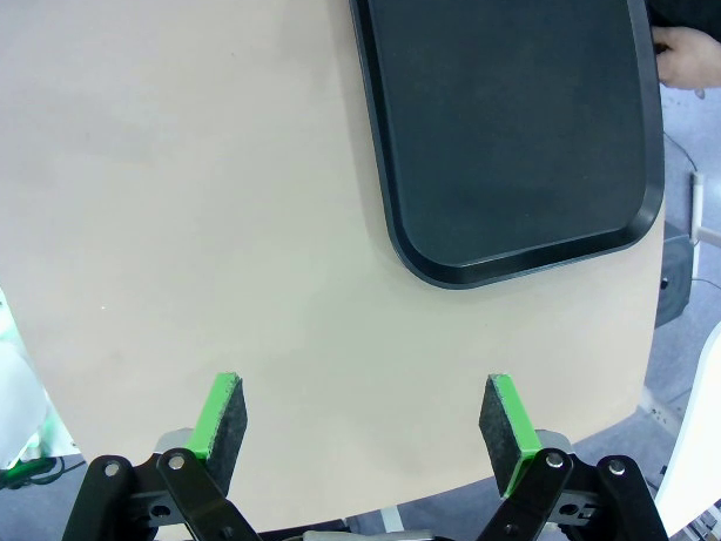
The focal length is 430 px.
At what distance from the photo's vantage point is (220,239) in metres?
0.282

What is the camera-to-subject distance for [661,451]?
181.2 cm

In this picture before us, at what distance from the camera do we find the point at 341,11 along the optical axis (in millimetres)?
247

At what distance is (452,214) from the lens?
0.301 meters

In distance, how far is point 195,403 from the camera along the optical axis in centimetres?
31.8

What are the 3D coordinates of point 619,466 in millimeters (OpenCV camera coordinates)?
(62, 47, 80)

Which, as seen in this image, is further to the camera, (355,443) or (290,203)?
(355,443)

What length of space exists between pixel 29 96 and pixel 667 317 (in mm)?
1392

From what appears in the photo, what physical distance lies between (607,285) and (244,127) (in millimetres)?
339

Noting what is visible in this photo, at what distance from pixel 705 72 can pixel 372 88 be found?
360 mm

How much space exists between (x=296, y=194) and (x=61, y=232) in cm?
18.1

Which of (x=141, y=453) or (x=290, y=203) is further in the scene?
(x=141, y=453)

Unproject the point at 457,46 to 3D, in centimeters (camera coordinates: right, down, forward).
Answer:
(6.7, -15.8, 26.3)

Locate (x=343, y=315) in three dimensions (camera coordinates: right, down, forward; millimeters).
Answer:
(-13, 33, 315)

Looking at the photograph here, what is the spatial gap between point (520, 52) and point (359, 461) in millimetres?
372

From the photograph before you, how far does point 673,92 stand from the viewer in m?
1.174

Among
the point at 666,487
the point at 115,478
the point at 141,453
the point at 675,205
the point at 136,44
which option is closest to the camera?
the point at 115,478

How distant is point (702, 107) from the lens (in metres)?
1.212

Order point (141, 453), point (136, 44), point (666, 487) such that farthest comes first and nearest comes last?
1. point (666, 487)
2. point (141, 453)
3. point (136, 44)

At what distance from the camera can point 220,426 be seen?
10.2 centimetres

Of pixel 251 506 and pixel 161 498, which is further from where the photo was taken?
pixel 251 506

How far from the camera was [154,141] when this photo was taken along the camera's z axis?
9.98 inches

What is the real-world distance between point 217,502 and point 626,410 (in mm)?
506
